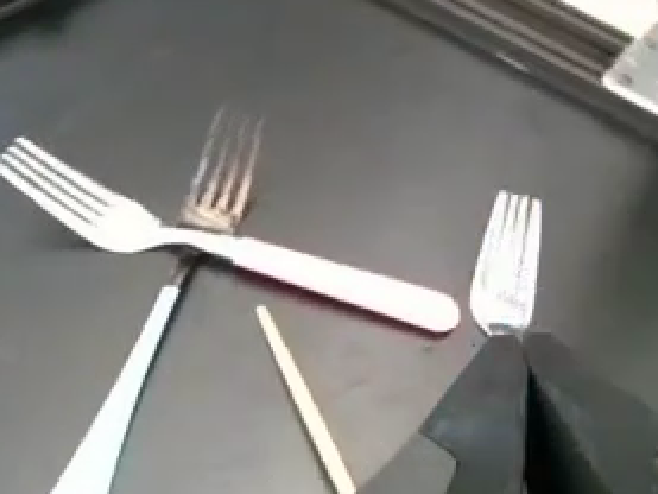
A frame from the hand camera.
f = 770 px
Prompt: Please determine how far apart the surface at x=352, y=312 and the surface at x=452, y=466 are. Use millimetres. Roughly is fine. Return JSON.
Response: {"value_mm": 257}

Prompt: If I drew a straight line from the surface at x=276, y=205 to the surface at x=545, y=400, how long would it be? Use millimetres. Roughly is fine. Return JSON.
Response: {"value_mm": 282}

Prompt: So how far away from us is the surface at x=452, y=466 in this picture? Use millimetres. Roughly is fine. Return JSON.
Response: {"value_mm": 66}

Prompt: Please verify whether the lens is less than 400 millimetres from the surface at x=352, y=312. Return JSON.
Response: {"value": true}

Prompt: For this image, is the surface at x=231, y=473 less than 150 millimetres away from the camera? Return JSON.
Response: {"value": false}

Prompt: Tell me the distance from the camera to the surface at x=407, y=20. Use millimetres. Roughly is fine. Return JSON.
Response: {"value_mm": 473}

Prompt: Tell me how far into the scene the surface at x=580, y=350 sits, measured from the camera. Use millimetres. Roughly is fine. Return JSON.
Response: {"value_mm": 323}

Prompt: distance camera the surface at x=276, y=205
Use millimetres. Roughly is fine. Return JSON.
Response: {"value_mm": 357}

